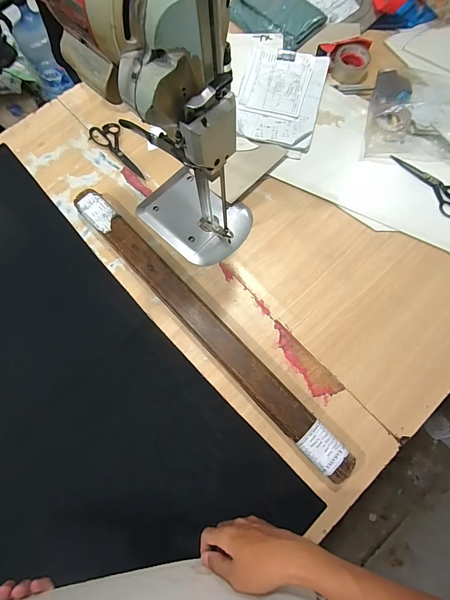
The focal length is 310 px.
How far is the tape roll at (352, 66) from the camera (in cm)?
84.6
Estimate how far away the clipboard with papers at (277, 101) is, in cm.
82.4
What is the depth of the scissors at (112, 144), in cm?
80.3
